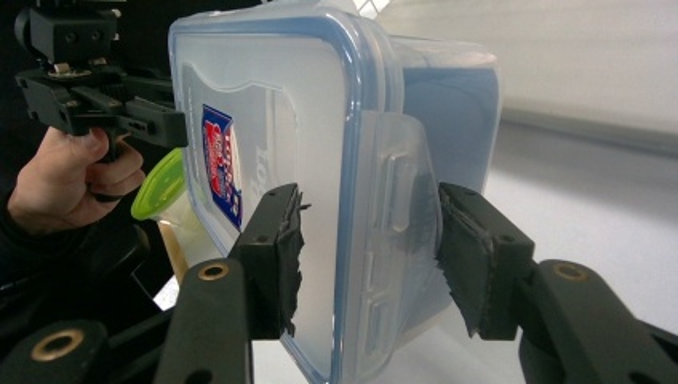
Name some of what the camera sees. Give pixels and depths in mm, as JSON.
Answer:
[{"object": "lid", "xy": [264, 120], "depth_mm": 147}]

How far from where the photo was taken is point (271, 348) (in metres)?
0.26

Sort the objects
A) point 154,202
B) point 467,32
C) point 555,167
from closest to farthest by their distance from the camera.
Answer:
point 555,167, point 467,32, point 154,202

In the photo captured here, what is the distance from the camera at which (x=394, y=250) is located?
0.315 ft

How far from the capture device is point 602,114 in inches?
7.86

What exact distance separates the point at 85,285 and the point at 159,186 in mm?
144

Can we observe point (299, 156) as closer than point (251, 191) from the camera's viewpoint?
Yes

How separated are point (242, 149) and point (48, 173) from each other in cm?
17.6

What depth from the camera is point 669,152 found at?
181mm

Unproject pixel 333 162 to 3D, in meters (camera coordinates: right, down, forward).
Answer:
(-0.001, -0.008, 0.093)

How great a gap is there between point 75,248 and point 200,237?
115mm

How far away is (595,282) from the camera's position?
0.06 metres

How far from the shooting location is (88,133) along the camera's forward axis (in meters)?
0.22

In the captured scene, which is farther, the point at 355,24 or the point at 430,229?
the point at 430,229

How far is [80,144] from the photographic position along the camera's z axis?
23.2 cm

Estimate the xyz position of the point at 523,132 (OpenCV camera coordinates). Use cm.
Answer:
(12.9, -4.1, 24.1)

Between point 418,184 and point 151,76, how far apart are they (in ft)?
0.86

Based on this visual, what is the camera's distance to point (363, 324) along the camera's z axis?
0.325ft
